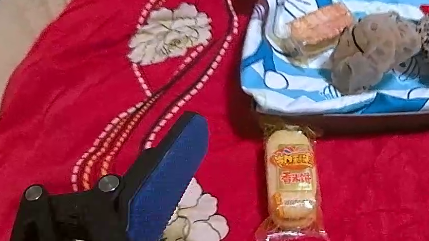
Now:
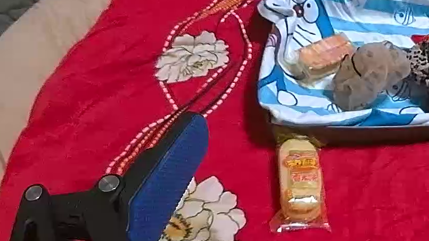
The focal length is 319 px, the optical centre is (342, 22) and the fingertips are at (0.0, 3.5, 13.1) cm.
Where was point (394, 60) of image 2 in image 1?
[402, 34]
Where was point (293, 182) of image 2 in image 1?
[283, 184]
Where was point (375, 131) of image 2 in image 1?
[380, 119]
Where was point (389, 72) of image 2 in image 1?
[396, 48]
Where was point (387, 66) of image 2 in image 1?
[394, 41]
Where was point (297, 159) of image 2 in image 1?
[287, 155]
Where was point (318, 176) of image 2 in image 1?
[312, 176]
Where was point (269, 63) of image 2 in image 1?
[255, 39]
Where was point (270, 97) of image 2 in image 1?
[255, 80]
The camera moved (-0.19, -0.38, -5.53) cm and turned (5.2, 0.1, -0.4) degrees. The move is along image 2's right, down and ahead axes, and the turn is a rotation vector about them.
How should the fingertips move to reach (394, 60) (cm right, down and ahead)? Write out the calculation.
Match in image 1: (402, 34)
Lens distortion: small
With the camera's turn undone = (402, 34) rotated by (-5.2, -0.1, 0.4) degrees = (402, 64)
Disparity in x = 402 − 394 = 8 px, too small to triangulate
Depth ≈ 34.5 cm
Right of the camera = (x − centre x) × depth ÷ focal length = (394 − 342) × 34.5 ÷ 319 = 5.6 cm
Down from the camera = (y − centre y) × depth ÷ focal length = (60 − 22) × 34.5 ÷ 319 = 4.1 cm
From the fingertips = (right, down, depth) − fingertips = (5.6, 4.1, 34.5) − (0.0, 3.5, 13.1) = (5.6, 0.6, 21.4) cm
Is that point where the fingertips would close? no
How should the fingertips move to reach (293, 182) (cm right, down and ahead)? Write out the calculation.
Match in image 1: (283, 184)
Lens distortion: large, but it has little effect on this depth
With the camera's turn undone = (283, 184) rotated by (-5.2, -0.1, 0.4) degrees = (278, 222)
Disparity in y = 222 − 182 = 40 px
Pixels from centre = 222 − 22 = 200 px
Depth = (focal length × move down − pixels from centre × move ahead) ÷ disparity = (319 × (-0.38) − 200 × (-5.53)) ÷ 40 = (-121.22 − (-1106)) ÷ 40 = 984.78 ÷ 40 = 24.6 cm
Right of the camera ≈ -4.2 cm
Down from the camera ≈ 13.7 cm
From the fingertips = (right, down, depth) − fingertips = (-4.2, 13.7, 24.6) − (0.0, 3.5, 13.1) = (-4.2, 10.2, 11.5) cm
Is that point where the fingertips would close? no
